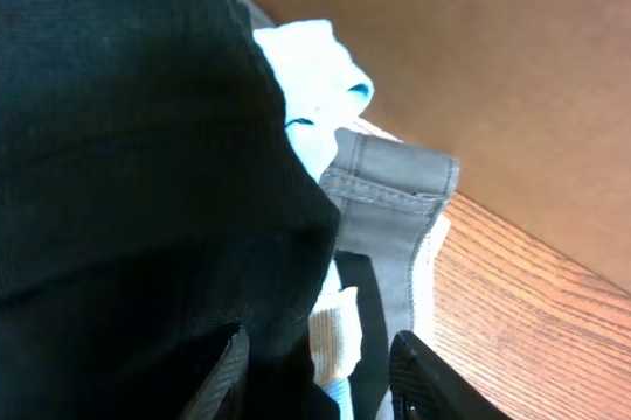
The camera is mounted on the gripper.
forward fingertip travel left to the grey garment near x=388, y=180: 6.0 centimetres.
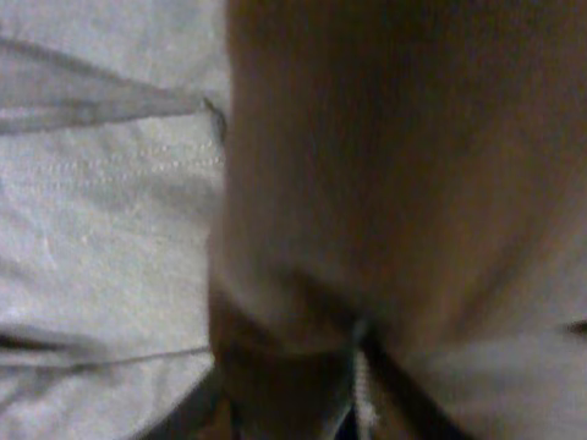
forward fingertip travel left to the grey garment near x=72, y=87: 8.1 centimetres.
